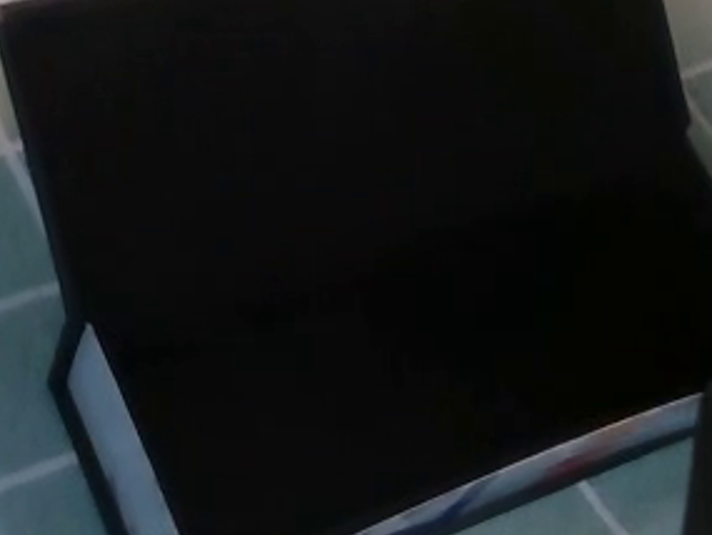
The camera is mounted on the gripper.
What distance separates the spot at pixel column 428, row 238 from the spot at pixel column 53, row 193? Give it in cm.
Approx. 8.5 cm

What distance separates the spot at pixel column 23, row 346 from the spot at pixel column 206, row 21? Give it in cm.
Approx. 8.8 cm

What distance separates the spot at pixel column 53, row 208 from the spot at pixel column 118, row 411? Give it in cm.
Approx. 4.4 cm

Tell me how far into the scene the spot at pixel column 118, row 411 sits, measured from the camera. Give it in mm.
Approx. 313 mm

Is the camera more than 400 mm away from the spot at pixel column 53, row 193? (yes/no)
No

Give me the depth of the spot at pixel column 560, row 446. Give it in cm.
Approx. 33.0 cm

